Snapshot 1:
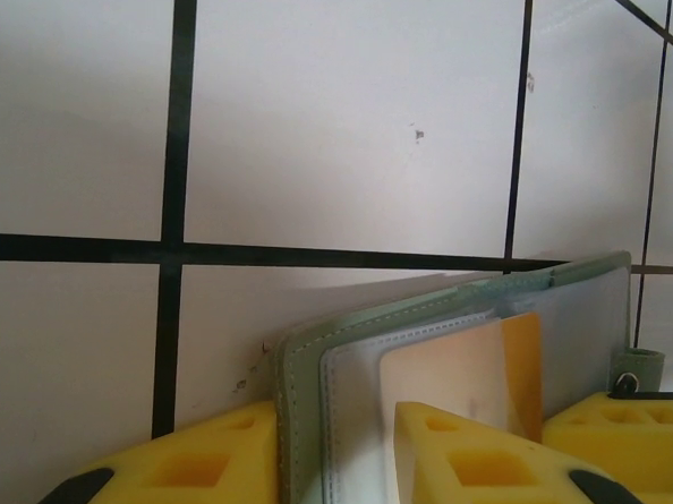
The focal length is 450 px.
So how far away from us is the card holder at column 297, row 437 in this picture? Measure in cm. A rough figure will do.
9cm.
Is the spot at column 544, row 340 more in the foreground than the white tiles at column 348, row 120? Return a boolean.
False
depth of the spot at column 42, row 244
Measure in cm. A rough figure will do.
7cm.
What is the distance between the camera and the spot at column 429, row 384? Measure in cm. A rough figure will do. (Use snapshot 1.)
11cm.
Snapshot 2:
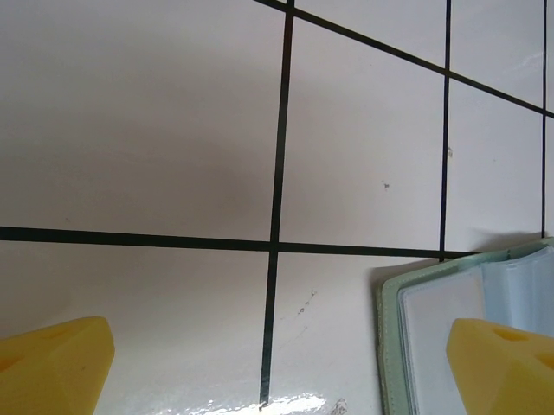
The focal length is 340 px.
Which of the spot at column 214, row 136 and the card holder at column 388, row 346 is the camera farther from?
The card holder at column 388, row 346.
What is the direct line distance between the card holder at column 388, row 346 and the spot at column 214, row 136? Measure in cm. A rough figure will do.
12cm.
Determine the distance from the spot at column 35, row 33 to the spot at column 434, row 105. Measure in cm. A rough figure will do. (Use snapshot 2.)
18cm.
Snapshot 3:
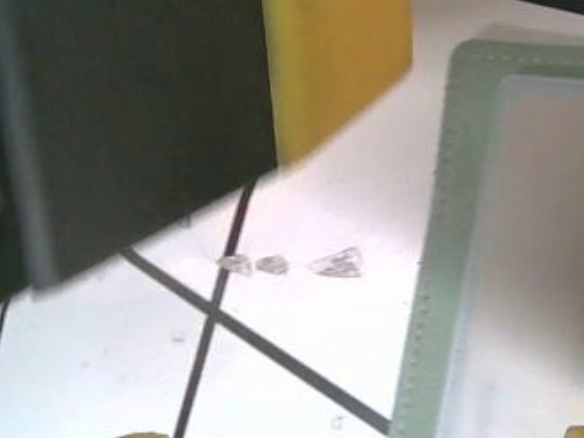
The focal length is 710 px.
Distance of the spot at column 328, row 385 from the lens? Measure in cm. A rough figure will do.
17cm.
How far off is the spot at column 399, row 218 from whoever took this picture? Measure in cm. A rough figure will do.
16cm.
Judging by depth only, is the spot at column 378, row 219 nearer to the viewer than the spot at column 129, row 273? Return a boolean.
True
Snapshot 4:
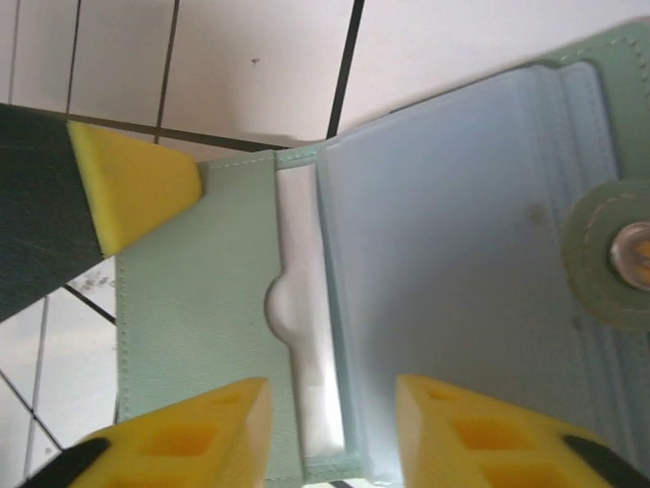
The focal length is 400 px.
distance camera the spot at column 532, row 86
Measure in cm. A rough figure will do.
10cm.
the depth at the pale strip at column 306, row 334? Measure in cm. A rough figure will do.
13cm.
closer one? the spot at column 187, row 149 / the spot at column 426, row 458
The spot at column 426, row 458.
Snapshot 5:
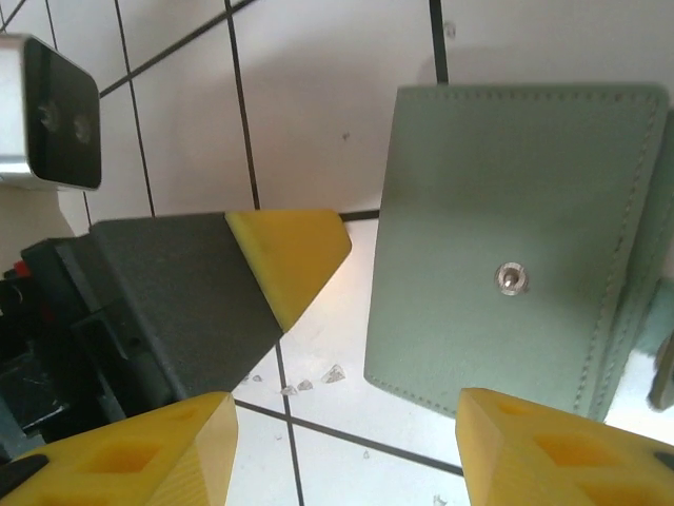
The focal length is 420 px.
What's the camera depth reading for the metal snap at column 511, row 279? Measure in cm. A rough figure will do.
12cm.
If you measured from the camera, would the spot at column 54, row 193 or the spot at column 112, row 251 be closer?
The spot at column 112, row 251.
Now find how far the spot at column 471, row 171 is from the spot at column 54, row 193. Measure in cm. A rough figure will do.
14cm.
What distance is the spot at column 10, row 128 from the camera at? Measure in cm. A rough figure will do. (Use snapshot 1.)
6cm.
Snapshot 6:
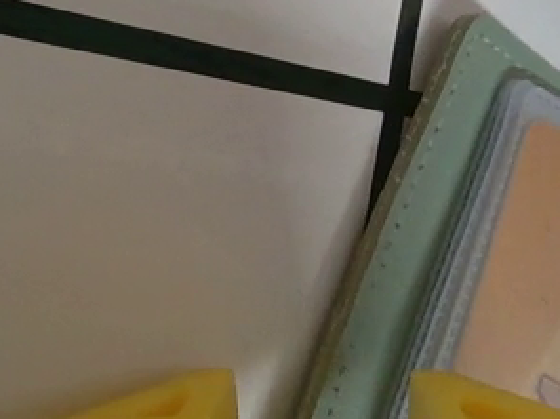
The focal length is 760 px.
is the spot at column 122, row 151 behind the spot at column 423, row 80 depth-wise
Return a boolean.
False
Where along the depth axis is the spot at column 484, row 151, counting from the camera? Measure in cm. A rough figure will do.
11cm.
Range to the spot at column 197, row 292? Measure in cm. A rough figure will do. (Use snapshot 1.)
8cm.
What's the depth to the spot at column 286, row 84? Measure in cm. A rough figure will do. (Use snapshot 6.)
10cm.
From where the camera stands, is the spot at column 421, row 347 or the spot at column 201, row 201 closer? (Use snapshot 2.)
The spot at column 201, row 201.
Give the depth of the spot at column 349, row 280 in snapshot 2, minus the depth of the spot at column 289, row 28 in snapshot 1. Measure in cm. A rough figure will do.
6cm.
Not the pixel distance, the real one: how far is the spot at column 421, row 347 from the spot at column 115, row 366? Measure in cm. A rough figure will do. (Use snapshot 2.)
14cm.
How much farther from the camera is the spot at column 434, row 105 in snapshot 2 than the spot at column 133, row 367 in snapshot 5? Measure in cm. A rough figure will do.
7cm.
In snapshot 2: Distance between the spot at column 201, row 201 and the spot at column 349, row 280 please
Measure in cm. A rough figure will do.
7cm.
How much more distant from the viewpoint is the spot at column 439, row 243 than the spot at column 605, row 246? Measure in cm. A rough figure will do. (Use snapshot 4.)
2cm.
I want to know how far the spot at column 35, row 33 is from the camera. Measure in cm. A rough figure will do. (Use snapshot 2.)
10cm.
